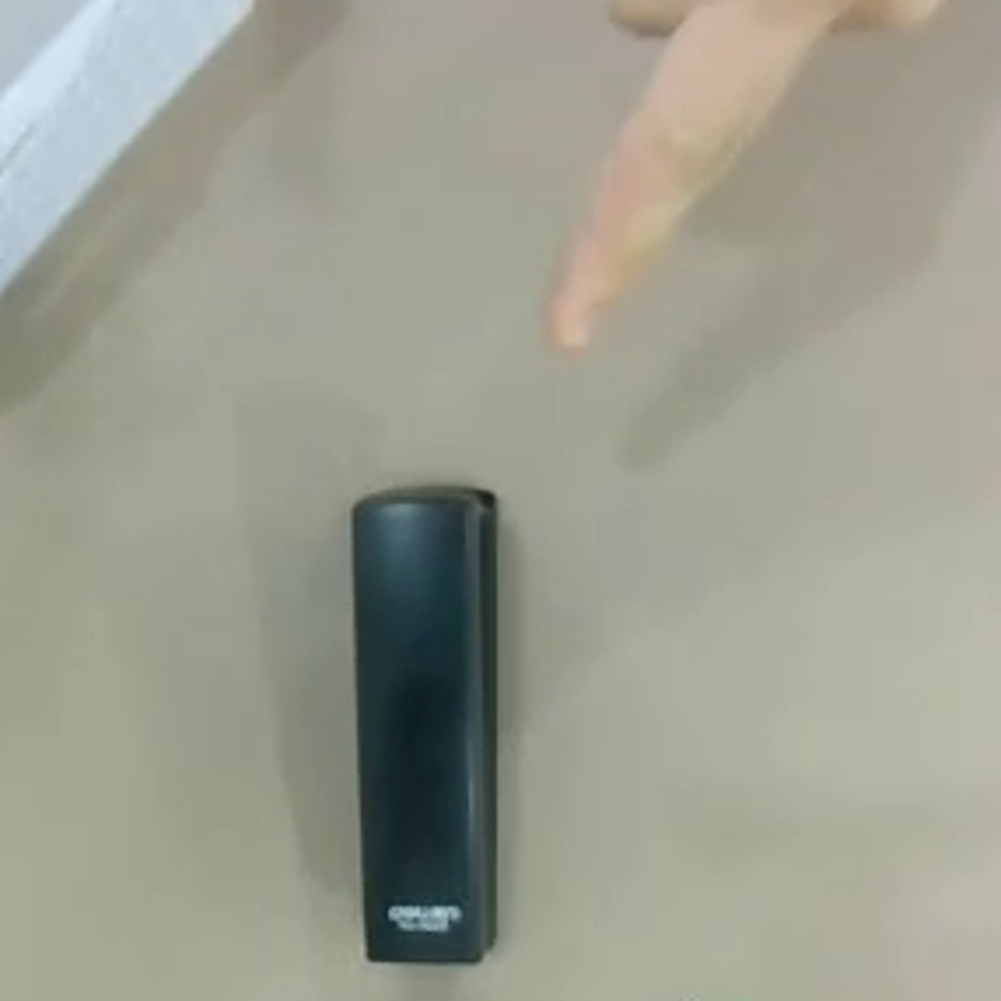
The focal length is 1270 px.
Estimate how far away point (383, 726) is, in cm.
28.8
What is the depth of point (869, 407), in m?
0.310
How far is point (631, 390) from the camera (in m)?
0.322
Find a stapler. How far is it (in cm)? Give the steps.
Pixel: (428, 722)
Endpoints: (425, 488), (425, 964)
Apparent size = 964 - 488 = 476 px
True size ~ 11.2 cm
Depth = focal length * true size / apparent size = 1270 * 11.2 / 476 = 29.9 cm
